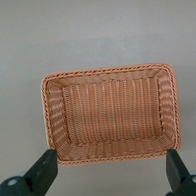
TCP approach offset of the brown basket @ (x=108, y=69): 308 millimeters
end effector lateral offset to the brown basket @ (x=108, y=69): 29 millimeters left
